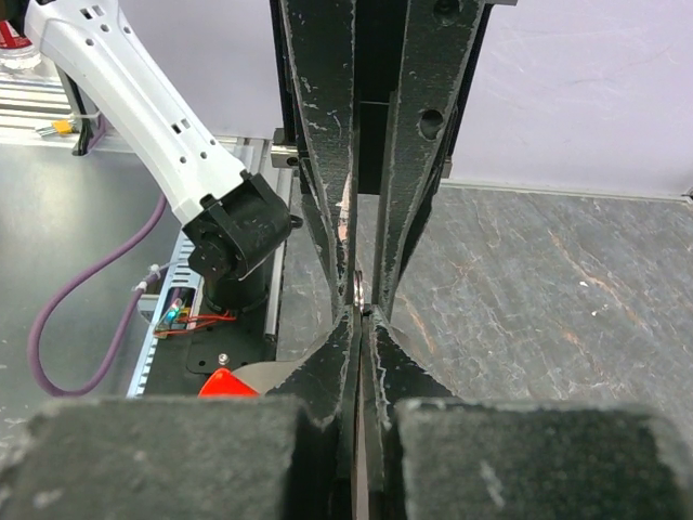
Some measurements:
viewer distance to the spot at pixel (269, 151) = 28 in.
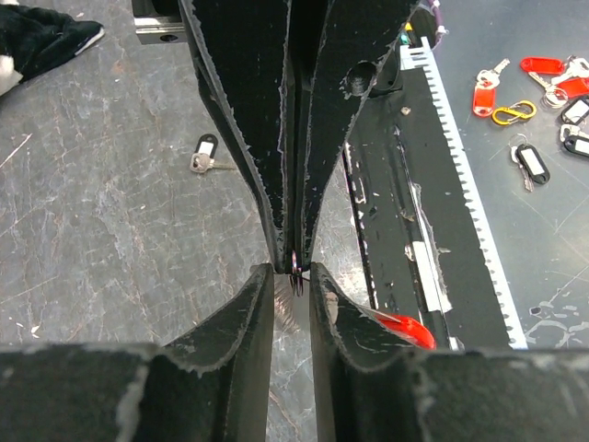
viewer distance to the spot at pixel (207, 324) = 4 in.
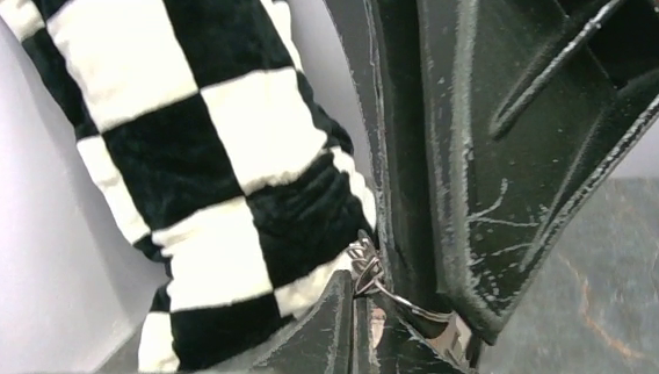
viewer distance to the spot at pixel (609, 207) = 26 in.
